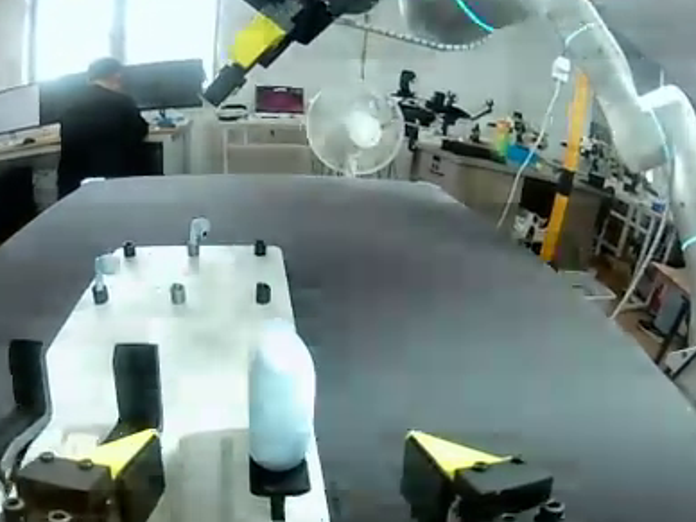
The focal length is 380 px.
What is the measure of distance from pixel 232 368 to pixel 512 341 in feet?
0.664

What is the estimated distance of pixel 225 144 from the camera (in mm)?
2202

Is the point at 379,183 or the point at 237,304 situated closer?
the point at 237,304

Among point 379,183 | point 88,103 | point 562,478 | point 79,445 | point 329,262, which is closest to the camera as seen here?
point 79,445

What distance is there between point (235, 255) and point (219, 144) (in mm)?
2274

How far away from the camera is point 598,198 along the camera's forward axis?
5.741 feet

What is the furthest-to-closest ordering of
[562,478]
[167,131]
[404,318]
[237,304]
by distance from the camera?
1. [167,131]
2. [404,318]
3. [237,304]
4. [562,478]

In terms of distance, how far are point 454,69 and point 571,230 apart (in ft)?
5.196

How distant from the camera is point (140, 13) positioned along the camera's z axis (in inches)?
81.08

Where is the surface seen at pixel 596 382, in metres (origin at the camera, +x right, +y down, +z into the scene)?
(0.191, 0.083, 0.228)

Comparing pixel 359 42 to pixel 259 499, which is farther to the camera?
pixel 359 42

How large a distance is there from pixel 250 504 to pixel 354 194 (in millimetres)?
524

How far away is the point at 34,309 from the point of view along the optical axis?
0.214m

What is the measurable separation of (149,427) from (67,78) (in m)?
2.708

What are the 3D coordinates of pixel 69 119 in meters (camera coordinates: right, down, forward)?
(-1.277, -0.727, 1.346)

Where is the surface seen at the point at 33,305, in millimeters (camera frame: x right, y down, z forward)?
(-242, 30, 217)

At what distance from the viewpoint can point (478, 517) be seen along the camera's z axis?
2.60 inches

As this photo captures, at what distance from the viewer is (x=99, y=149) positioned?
4.698 feet

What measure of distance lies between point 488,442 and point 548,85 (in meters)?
3.512

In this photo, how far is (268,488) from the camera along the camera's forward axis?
105 millimetres

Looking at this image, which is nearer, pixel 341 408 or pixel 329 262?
pixel 341 408

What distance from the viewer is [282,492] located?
10.5 centimetres

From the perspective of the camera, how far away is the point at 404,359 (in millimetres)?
229
